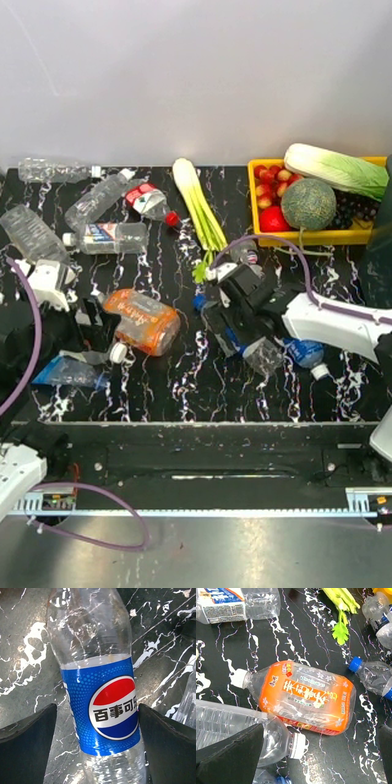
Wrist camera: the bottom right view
Longest side of the orange bottle seen at (304, 698) — how long?
201 mm
Judging by the image, how wide do you think the orange bottle seen at (304, 698) is?
99 mm
depth from camera for the orange bottle seen at (304, 698)
305 mm
